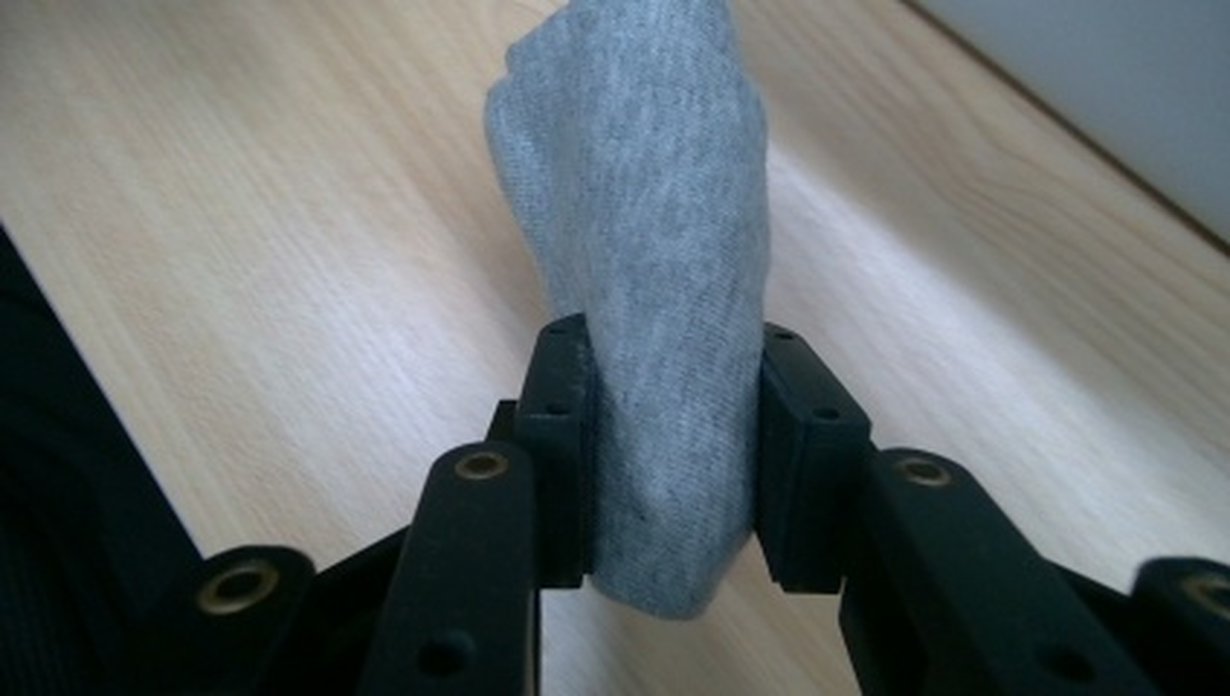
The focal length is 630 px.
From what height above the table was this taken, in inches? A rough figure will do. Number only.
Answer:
6
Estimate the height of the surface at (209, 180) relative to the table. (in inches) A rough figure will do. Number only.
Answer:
0
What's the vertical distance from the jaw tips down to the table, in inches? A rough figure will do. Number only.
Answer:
1
